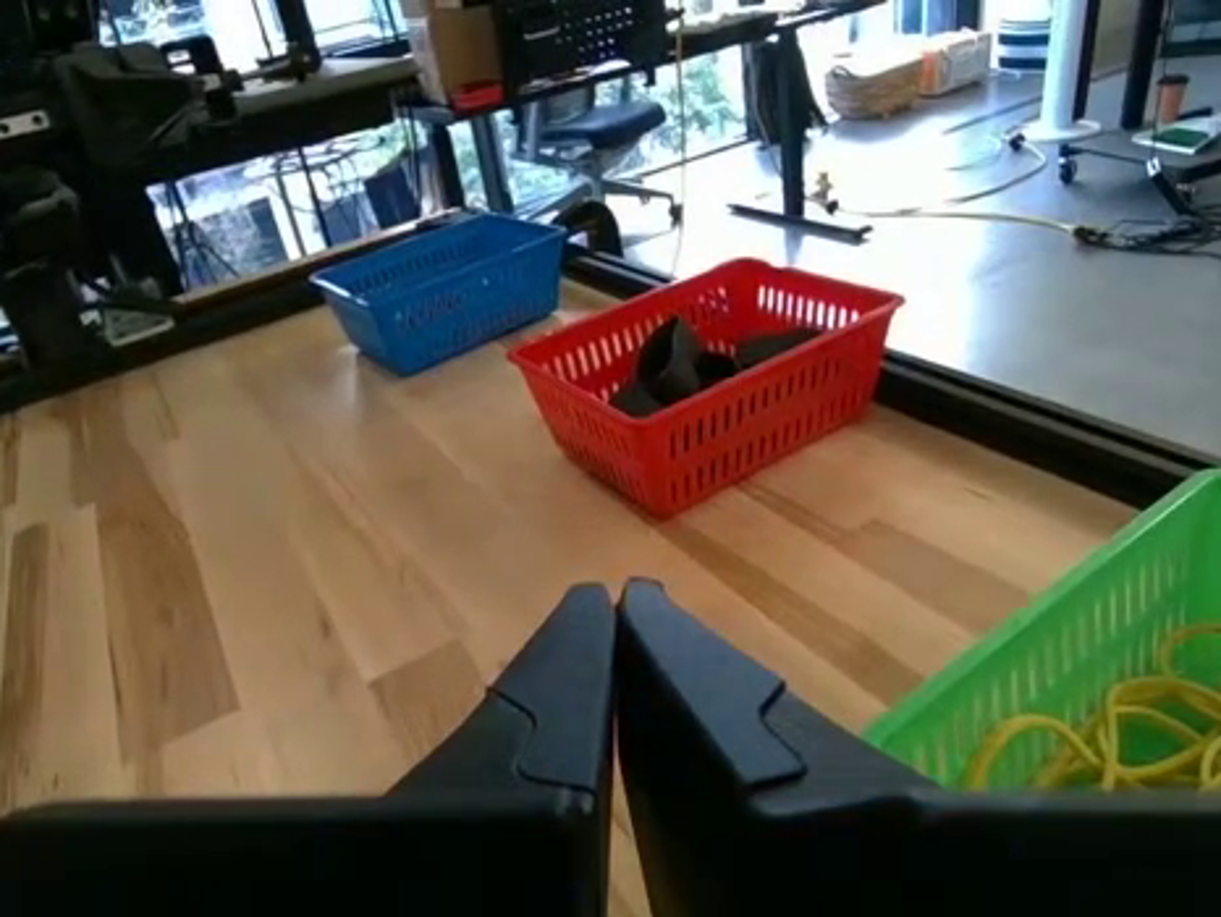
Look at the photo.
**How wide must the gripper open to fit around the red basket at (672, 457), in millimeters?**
166

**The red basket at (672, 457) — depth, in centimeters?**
34.6

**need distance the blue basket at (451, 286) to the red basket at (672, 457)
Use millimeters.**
244

